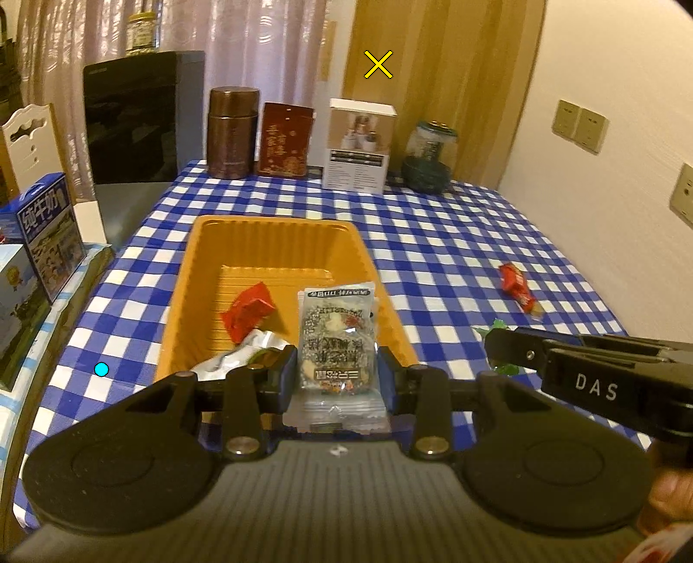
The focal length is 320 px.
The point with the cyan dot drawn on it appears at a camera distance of 255 millimetres.
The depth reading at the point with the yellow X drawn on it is 633 millimetres.
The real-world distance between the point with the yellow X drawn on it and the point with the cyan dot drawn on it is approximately 774 millimetres.
